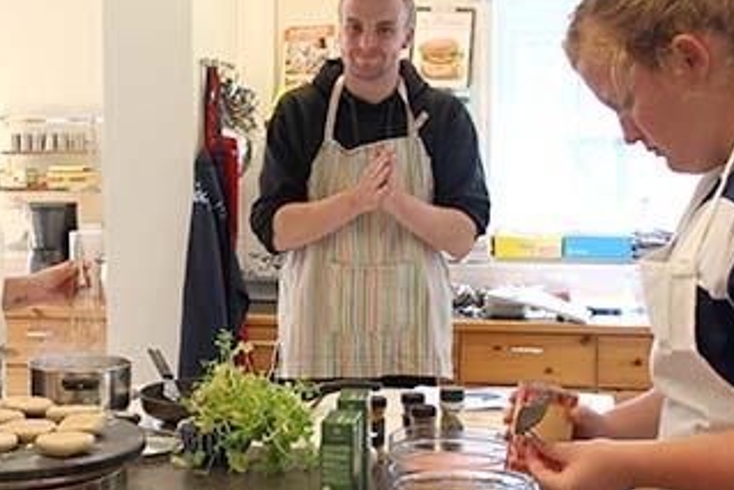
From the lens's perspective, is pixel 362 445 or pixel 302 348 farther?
pixel 302 348

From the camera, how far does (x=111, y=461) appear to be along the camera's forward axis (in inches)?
63.1

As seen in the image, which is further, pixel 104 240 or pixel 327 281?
pixel 104 240

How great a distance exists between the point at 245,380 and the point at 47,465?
436mm

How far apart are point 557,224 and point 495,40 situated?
2.35 feet

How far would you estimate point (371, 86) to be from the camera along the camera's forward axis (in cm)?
294

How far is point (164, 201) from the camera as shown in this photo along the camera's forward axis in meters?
3.91

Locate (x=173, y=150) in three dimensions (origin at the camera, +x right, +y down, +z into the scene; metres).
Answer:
(-0.59, -0.29, 3.91)

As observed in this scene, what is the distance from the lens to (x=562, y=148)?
4874 mm

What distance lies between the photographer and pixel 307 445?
2.01 metres

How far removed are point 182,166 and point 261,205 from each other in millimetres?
1021

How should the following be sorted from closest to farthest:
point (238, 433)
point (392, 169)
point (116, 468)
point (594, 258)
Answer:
1. point (116, 468)
2. point (238, 433)
3. point (392, 169)
4. point (594, 258)

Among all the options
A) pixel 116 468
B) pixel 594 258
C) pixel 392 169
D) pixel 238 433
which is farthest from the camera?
pixel 594 258

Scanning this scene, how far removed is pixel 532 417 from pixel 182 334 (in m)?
2.28

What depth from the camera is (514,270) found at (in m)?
4.76

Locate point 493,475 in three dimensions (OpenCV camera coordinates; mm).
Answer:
(168, 305, 1711)

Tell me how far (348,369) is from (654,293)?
1.64 m

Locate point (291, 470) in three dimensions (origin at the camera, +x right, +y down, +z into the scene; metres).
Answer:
(-0.12, 0.35, 1.96)

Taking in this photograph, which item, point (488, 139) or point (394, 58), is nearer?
point (394, 58)

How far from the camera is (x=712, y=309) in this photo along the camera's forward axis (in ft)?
4.41

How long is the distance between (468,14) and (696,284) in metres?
3.47

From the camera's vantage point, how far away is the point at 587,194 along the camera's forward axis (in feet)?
16.0

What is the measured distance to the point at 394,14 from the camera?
2849mm
